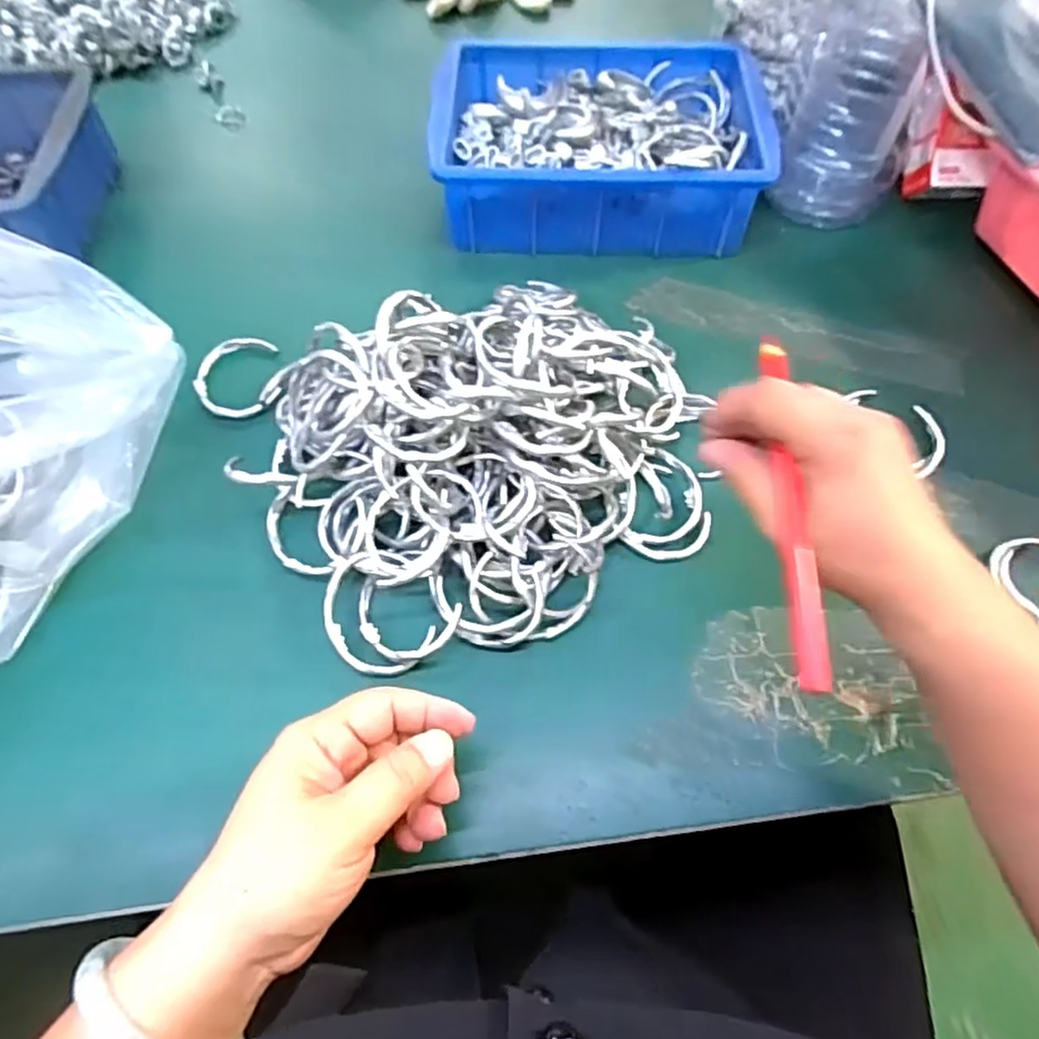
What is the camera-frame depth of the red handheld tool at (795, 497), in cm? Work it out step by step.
Edges: (765, 339), (817, 692)
Actual size across the line of sight ≈ 14.8 cm
Apparent size = √((817 − 765)² + (692 − 339)²) = 357 px
Focal length ≈ 670 px
Depth = focal length × actual size ÷ apparent size = 670 × 14.8 ÷ 357 = 27.8 cm
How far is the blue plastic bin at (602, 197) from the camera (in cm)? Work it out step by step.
Edges: (427, 148), (779, 148)
Actual size across the line of sight ≈ 27.8 cm
Apparent size = 779 − 427 = 352 px
Depth = focal length × actual size ÷ apparent size = 670 × 27.8 ÷ 352 = 52.9 cm
